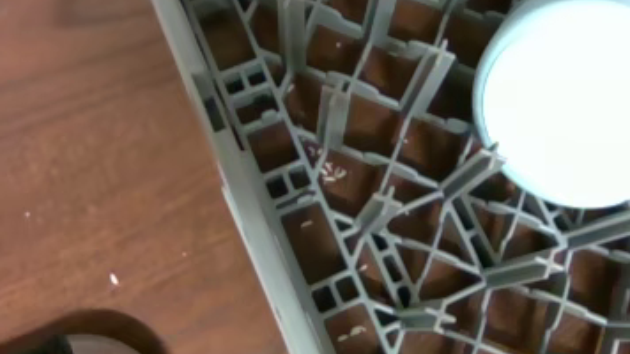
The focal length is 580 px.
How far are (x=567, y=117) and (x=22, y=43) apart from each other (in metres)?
0.320

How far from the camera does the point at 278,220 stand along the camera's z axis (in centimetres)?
31.7

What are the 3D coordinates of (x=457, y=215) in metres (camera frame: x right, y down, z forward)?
(0.081, 0.021, 0.323)

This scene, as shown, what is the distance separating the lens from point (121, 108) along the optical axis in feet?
1.159

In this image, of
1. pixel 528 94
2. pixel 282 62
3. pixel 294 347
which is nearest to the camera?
pixel 294 347

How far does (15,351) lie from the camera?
1.042 ft

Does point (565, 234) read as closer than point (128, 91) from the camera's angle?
Yes

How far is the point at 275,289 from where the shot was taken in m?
0.231

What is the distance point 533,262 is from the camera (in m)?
0.287

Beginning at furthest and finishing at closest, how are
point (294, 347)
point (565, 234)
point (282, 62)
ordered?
point (282, 62)
point (565, 234)
point (294, 347)

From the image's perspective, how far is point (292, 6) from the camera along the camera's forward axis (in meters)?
0.271

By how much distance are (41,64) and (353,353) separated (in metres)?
0.255

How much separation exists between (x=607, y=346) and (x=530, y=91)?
15.5 centimetres

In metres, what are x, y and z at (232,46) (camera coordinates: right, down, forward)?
(-0.051, -0.082, 0.361)

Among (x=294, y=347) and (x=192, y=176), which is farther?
(x=192, y=176)

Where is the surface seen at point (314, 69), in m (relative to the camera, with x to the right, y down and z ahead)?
(0.000, -0.064, 0.341)

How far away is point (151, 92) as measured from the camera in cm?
35.6

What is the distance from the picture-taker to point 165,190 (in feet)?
1.121

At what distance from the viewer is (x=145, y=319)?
1.060 ft

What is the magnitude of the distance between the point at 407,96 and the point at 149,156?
156mm

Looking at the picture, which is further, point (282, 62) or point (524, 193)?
point (282, 62)

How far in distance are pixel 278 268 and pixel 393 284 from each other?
0.099m

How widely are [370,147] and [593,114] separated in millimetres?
133
